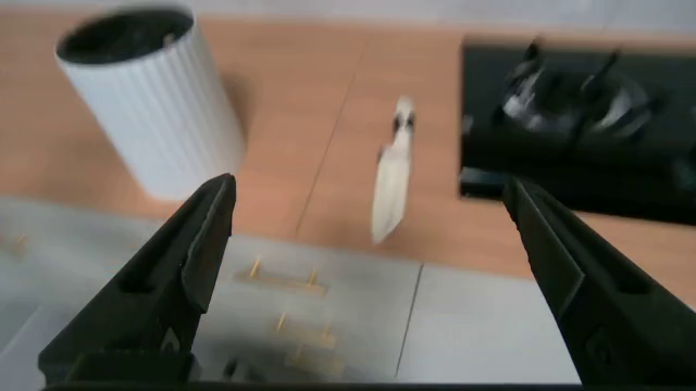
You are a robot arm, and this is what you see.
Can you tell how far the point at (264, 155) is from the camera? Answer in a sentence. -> The depth of the point at (264, 155) is 0.55m.
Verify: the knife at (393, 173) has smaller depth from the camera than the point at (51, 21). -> Yes
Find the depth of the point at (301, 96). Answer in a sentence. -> The distance between the lens and the point at (301, 96) is 0.65m.
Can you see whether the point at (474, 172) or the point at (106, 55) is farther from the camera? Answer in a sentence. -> When the point at (474, 172) and the point at (106, 55) are compared by camera distance, the farther is the point at (474, 172).
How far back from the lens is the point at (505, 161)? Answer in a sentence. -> As far as I can tell, the point at (505, 161) is 0.53m from the camera.
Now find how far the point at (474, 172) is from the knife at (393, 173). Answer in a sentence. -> The direct distance between the knife at (393, 173) and the point at (474, 172) works out to 0.12m.
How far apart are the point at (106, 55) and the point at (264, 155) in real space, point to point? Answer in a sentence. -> The point at (106, 55) and the point at (264, 155) sit about 0.24m from each other.
